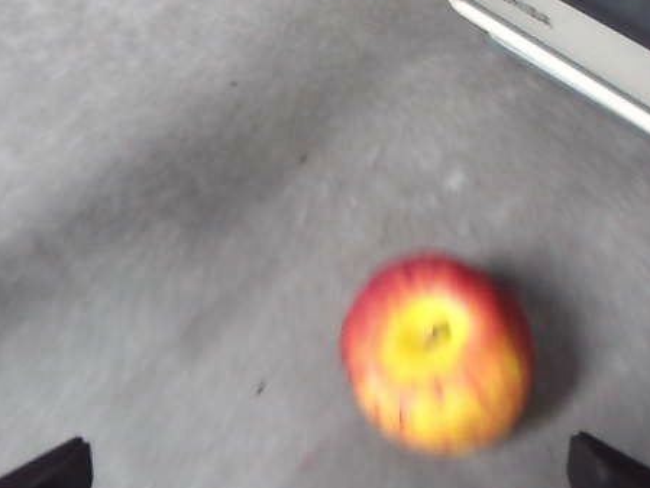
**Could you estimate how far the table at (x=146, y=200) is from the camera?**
37.8 centimeters.

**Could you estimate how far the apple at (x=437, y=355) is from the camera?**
22.9 centimeters.

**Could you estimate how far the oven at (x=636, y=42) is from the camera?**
23.5 centimeters.

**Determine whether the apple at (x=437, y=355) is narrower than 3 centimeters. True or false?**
False.

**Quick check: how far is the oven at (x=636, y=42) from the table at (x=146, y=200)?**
My estimate is 26.1 centimeters.

